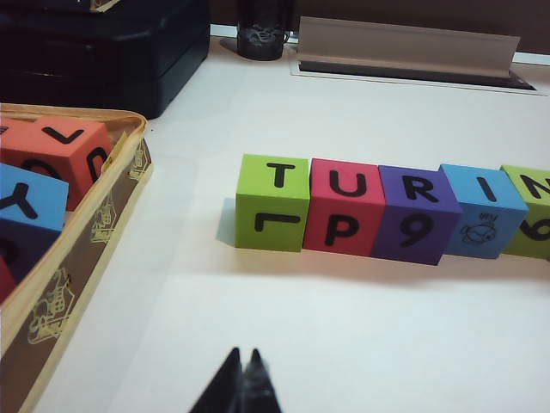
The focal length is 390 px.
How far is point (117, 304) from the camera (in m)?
0.238
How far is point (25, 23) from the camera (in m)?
0.362
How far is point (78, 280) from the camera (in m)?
0.229
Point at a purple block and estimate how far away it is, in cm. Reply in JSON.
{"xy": [423, 212], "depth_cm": 25.8}
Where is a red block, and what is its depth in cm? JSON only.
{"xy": [348, 202], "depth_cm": 25.8}
